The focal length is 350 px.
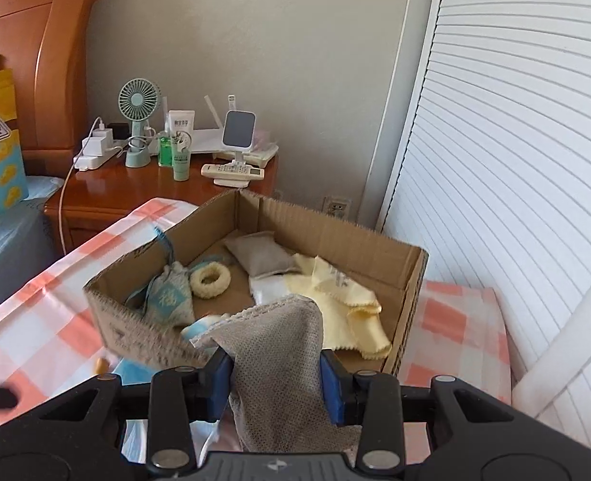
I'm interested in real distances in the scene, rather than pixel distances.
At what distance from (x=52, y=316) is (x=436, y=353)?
421mm

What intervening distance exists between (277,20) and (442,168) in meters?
0.55

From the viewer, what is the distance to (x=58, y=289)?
13.74 inches

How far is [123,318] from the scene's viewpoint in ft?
0.81

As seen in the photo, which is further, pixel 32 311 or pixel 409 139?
pixel 409 139

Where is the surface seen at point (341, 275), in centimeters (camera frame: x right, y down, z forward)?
(5.4, 4.0, 42.0)

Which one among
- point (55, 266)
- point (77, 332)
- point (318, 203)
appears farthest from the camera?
point (318, 203)

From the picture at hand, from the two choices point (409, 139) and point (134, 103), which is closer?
point (134, 103)

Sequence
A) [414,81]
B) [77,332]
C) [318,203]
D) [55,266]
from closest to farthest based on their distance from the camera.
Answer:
[77,332], [55,266], [414,81], [318,203]

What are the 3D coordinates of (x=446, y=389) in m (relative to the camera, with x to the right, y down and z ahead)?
(0.040, 0.038, 0.082)

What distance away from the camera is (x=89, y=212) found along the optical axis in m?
0.61

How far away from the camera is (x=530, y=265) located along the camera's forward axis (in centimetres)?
39.7

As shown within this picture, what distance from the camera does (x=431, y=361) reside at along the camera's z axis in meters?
0.34

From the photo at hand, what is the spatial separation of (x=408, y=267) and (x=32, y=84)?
0.92m

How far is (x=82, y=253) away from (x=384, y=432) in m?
0.46

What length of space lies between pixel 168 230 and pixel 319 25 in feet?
2.42

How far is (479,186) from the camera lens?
549 millimetres

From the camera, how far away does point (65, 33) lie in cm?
61.7

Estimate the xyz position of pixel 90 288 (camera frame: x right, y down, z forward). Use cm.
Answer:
(-17.2, 3.8, 26.4)

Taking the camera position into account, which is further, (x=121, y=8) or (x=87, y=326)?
(x=121, y=8)

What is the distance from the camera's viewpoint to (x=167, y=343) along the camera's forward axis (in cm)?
23.7

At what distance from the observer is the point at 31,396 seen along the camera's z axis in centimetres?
23.8

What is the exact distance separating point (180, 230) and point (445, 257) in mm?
497
